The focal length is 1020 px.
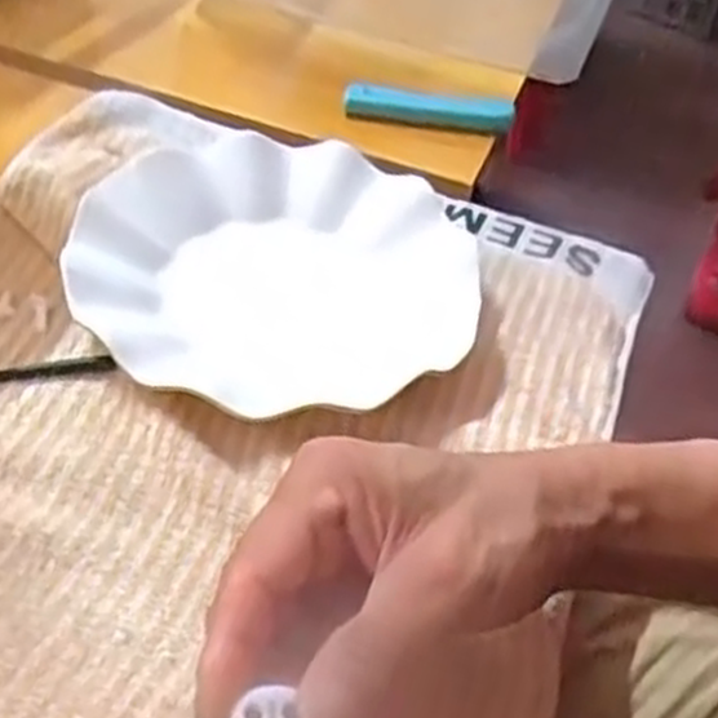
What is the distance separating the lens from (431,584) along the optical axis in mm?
282

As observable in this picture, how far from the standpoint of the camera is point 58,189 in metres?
0.511

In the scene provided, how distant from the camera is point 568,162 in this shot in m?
1.544

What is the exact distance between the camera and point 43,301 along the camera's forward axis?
1.495 feet

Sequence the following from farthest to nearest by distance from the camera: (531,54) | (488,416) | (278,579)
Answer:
(531,54)
(488,416)
(278,579)

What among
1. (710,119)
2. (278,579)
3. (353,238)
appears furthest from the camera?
(710,119)

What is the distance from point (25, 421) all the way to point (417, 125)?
12.10 inches

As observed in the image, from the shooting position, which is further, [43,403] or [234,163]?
[234,163]

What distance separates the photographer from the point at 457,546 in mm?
287

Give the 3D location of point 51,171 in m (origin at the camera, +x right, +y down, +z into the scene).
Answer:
(-0.156, -0.094, 0.522)

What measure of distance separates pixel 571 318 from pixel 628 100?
1106 millimetres

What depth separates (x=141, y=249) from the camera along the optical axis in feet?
1.585

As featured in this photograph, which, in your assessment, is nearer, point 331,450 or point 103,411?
point 331,450

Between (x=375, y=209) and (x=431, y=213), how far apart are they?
2.9 cm

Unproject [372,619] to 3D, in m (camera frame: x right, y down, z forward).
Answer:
(0.004, 0.073, 0.282)

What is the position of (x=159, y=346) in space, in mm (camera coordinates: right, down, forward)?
(-85, -5, 434)

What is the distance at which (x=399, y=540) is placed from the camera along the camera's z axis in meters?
0.296

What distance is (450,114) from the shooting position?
610 millimetres

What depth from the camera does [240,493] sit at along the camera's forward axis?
0.394 metres

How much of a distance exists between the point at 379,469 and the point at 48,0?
0.506 metres

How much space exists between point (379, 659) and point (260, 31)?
491 millimetres

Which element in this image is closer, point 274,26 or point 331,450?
point 331,450

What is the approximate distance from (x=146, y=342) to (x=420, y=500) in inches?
7.04
